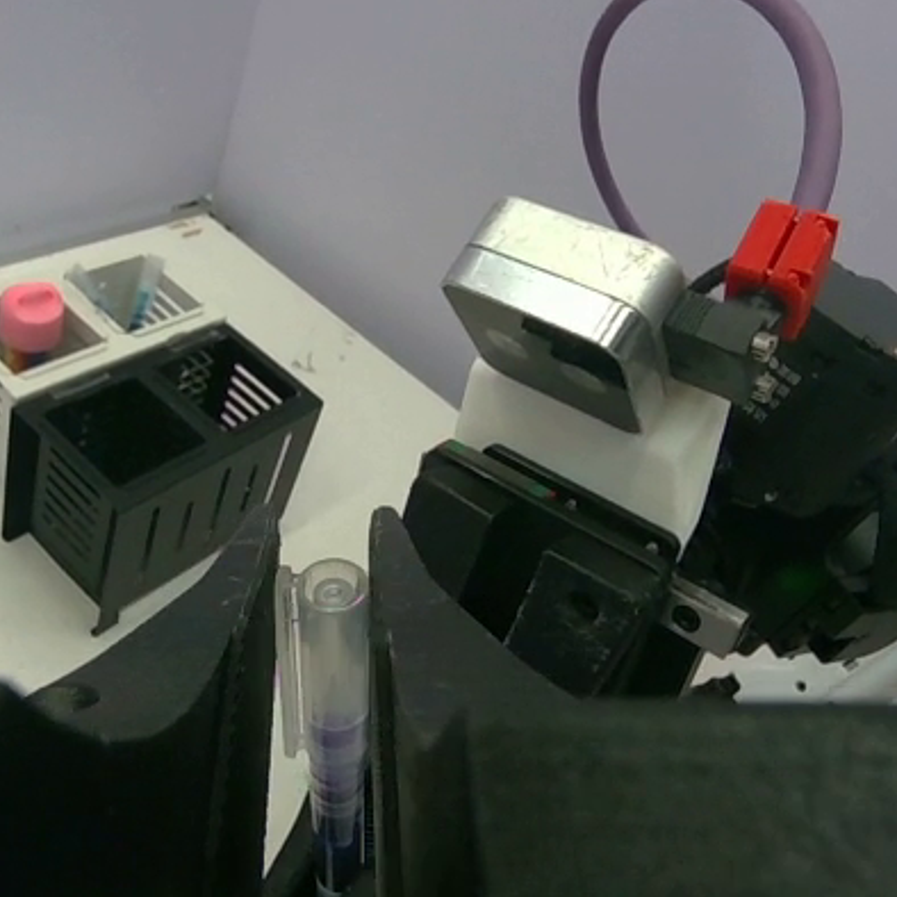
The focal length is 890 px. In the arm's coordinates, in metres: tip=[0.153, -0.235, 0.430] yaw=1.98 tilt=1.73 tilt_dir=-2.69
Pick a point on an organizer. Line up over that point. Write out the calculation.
Organizer: at (162, 508)
Going straight down, the gripper lands: below the picture
Gap right in the picture ≈ -0.031 m
Gap up in the picture ≈ 0.303 m
Picture right, in the arm's axes = (cos(yaw), sin(yaw)) = (cos(1.98), sin(1.98)) = (-0.398, 0.917)
Picture up, in the arm's axes = (-sin(yaw), cos(yaw)) = (-0.917, -0.398)
Move = gap right · picture right + gap up · picture up = -0.031 · (-0.398, 0.917) + 0.303 · (-0.917, -0.398) = (-0.266, -0.149) m
New position = tip + move = (0.153, -0.235) + (-0.266, -0.149) = (-0.113, -0.384) m
Length of the move = √((-0.266)² + (-0.149)²) = 0.305 m
Lined up already (within 0.02 m)? 0.305 ≥ 0.02, so no
